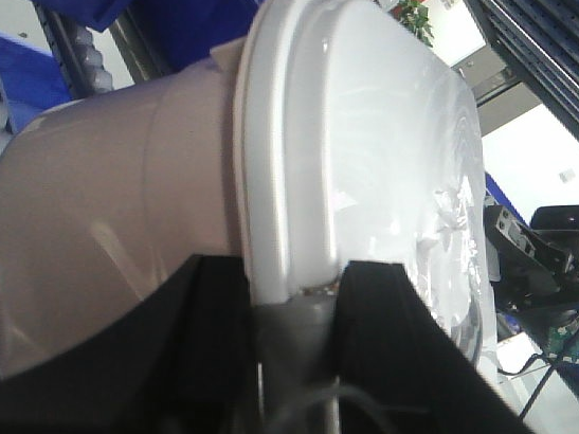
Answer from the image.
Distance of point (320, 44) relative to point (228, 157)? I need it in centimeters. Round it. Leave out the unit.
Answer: 4
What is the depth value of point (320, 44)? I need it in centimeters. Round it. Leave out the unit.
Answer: 13
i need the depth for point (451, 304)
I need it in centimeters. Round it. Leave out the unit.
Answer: 18
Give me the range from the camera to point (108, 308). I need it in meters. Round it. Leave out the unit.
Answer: 0.16
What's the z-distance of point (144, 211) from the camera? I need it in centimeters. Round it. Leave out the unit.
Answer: 15
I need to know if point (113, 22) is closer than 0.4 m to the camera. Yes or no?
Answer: No
